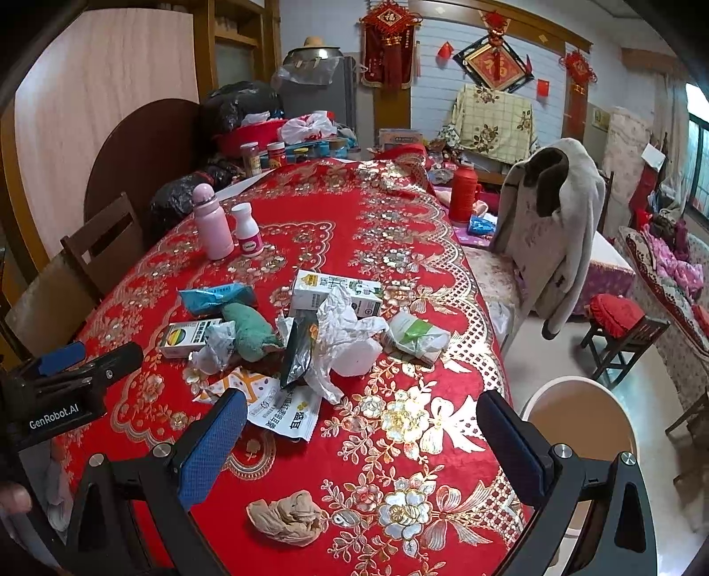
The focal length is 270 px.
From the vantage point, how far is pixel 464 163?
3.712ft

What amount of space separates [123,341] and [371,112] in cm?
282.1

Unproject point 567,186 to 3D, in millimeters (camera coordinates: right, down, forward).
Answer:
(585, -357, 525)

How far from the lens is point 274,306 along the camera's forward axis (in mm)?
421

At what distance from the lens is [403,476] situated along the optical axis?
0.232m

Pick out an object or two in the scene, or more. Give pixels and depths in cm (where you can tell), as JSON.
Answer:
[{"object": "coat-draped chair", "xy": [550, 235], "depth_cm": 65.3}, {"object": "crumpled tan wad", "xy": [286, 516], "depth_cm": 17.9}, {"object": "round beige bin", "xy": [581, 426]}]

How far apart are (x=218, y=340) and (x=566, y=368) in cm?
157.1

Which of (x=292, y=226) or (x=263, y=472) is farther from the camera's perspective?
(x=292, y=226)

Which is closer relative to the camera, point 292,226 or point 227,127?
point 292,226

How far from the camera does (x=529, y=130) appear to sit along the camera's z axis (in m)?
1.921

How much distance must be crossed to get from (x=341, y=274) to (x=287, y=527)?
39.3 centimetres

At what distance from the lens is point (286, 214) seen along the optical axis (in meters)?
0.694

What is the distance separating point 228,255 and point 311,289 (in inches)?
12.55

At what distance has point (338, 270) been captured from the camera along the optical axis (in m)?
0.486

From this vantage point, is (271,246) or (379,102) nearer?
(271,246)

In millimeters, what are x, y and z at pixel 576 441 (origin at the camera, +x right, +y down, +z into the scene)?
(440, 252, 370)

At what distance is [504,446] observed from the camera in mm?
80

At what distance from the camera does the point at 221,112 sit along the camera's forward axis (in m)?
1.003
